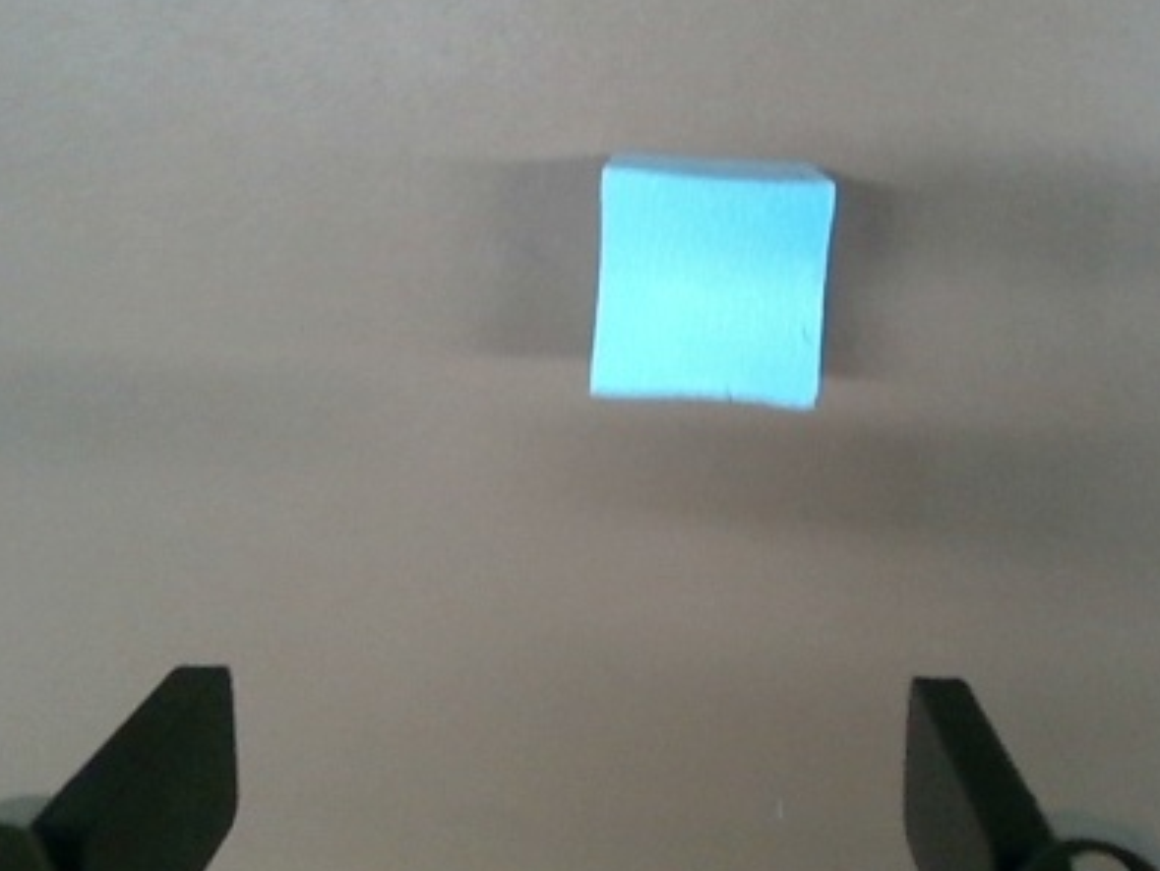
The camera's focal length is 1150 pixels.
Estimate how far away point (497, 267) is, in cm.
35.4
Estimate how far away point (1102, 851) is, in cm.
10.8
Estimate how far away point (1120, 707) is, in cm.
37.7
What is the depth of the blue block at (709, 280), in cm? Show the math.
Actual size ≈ 5.7 cm
Opposite edges: (599, 274), (823, 287)
Apparent size = √((823 − 599)² + (287 − 274)²) = 224 px
Distance = focal length × actual size / apparent size = 1150 × 5.7 / 224 = 29.3 cm
